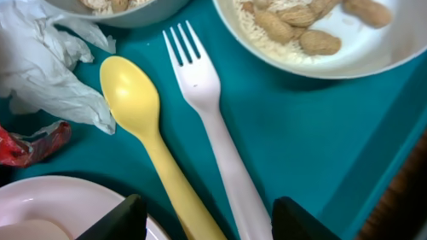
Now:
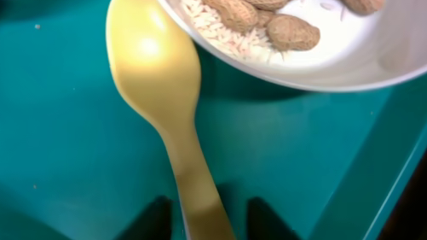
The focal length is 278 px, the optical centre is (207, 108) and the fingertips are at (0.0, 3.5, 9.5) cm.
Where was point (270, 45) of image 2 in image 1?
[302, 52]
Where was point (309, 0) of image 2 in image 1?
[334, 18]
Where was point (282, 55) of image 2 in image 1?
[312, 58]
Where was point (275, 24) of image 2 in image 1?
[305, 37]
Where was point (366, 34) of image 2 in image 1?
[380, 40]
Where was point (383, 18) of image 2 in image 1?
[392, 27]
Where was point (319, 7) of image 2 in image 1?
[342, 23]
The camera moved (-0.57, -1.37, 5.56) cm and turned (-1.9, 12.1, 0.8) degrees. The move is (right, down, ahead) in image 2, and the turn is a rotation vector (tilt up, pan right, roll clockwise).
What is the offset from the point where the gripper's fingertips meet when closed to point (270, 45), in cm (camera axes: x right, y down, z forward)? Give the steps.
In image 1: (302, 52)
Lens distortion: small
With the camera's turn undone = (302, 52) rotated by (1.9, -12.1, -0.8) degrees = (240, 44)
Parallax in x = 240 − 270 = -30 px
Pixels from centre = 240 − 207 = 33 px
Depth = (focal length × move right − pixels from centre × move ahead) / parallax = (278 × (-0.57) − 33 × 5.56) / (-30) = (-158.46 − 183.48) / (-30) = -341.94 / (-30) = 11.4 cm
Right of the camera = (x − centre x) × depth / focal length = (270 − 207) × 11.4 / 278 = 2.6 cm
Down from the camera = (y − centre y) × depth / focal length = (45 − 108) × 11.4 / 278 = -2.6 cm
Offset = (right, down, depth) − fingertips = (2.6, -2.6, 11.4) − (0.0, 3.5, 9.5) = (2.6, -6.1, 1.9) cm
Between the fingers? no
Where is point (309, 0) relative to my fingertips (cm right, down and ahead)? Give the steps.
In image 1: (334, 18)
Lens distortion: small
With the camera's turn undone = (334, 18) rotated by (1.9, -12.1, -0.8) degrees = (268, 13)
Parallax in x = 268 − 309 = -41 px
Pixels from centre = 268 − 207 = 61 px
Depth = (focal length × move right − pixels from centre × move ahead) / parallax = (278 × (-0.57) − 61 × 5.56) / (-41) = (-158.46 − 339.16) / (-41) = -497.62 / (-41) = 12.1 cm
Right of the camera = (x − centre x) × depth / focal length = (309 − 207) × 12.1 / 278 = 4.4 cm
Down from the camera = (y − centre y) × depth / focal length = (0 − 108) × 12.1 / 278 = -4.7 cm
Offset = (right, down, depth) − fingertips = (4.4, -4.7, 12.1) − (0.0, 3.5, 9.5) = (4.4, -8.2, 2.6) cm
Between the fingers? no
